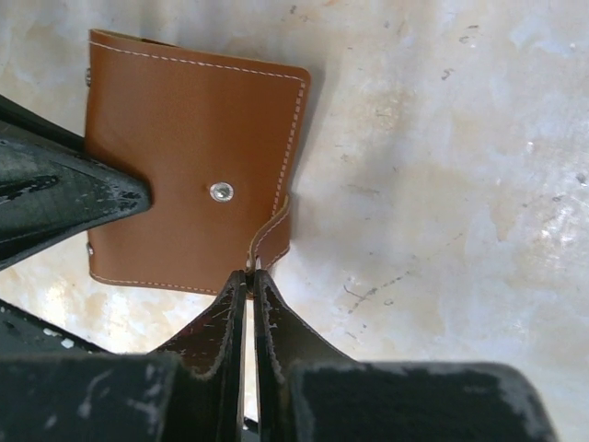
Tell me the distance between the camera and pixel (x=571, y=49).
The picture puts pixel (x=571, y=49) at a depth of 12.7 centimetres.
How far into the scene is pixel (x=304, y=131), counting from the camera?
The picture puts pixel (x=304, y=131) at a depth of 16.1 centimetres.
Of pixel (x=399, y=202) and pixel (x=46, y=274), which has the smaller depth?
The nearer to the camera, of pixel (x=399, y=202) and pixel (x=46, y=274), is pixel (x=399, y=202).
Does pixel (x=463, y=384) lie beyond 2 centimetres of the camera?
Yes.
